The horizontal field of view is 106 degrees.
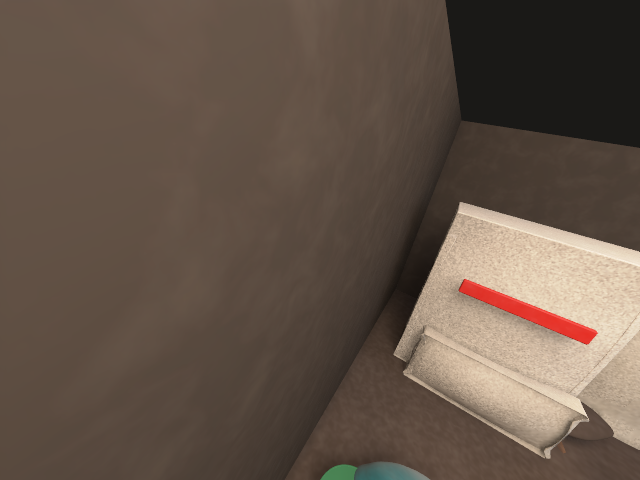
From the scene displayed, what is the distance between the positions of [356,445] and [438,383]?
32.62 inches

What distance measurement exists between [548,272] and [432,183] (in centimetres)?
116.4

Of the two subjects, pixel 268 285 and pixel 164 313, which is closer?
pixel 164 313

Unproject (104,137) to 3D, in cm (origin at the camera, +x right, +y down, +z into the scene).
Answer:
(-15.1, -7.2, 17.0)

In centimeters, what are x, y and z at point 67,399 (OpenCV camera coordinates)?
(-22.1, 14.0, 21.3)

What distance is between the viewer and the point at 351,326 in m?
1.364

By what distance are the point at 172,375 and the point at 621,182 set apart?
11.060ft

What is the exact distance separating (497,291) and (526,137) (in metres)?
1.717

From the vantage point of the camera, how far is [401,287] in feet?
10.962

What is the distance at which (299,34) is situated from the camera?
0.934ft

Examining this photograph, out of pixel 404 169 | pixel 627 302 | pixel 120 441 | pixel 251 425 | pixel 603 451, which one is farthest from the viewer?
pixel 603 451

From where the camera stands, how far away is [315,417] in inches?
57.46

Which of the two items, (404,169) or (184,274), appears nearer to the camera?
(184,274)

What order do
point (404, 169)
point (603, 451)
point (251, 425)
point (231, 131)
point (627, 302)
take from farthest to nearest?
point (603, 451)
point (627, 302)
point (404, 169)
point (251, 425)
point (231, 131)

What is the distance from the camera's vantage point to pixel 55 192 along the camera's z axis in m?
0.159

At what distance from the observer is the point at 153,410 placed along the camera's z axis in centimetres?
30.6

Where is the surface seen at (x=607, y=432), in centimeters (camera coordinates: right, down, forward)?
(222.7, 149.1, 188.4)

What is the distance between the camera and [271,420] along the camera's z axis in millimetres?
738

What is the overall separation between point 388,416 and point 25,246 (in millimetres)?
2161

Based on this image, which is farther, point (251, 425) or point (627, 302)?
point (627, 302)

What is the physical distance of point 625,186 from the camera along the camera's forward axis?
208.7cm

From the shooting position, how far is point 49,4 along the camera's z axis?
13.1cm

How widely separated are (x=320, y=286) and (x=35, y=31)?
2.008 ft
